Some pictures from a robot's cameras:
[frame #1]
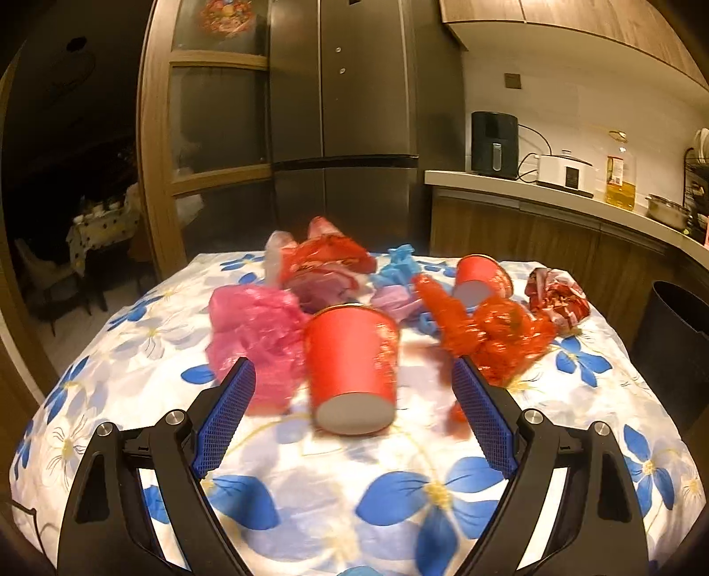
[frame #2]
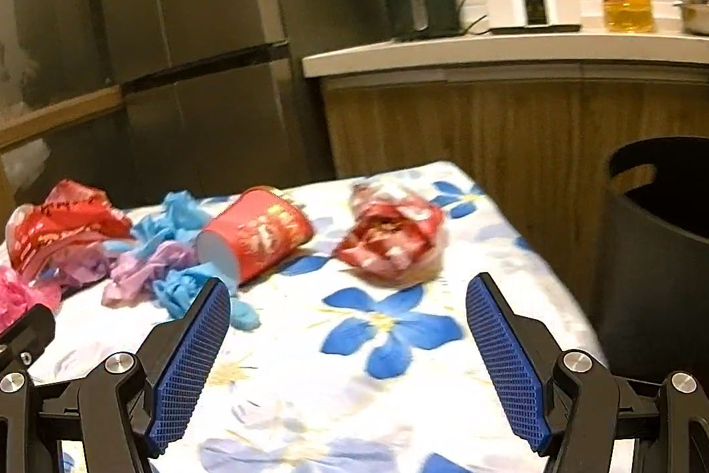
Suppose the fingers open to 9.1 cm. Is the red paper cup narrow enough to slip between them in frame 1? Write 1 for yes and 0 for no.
1
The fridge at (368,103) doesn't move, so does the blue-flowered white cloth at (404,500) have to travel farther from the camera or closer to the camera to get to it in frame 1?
farther
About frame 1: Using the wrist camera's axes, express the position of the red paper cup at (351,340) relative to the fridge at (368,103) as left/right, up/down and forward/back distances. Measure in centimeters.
5.3 cm to the left / 66.7 cm down / 58.5 cm back
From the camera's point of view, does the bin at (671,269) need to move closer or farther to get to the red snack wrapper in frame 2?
farther
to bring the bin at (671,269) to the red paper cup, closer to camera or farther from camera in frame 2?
farther
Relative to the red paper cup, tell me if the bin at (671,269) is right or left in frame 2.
right
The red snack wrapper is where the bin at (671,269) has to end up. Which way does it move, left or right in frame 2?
left
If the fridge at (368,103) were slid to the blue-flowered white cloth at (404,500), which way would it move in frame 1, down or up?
down
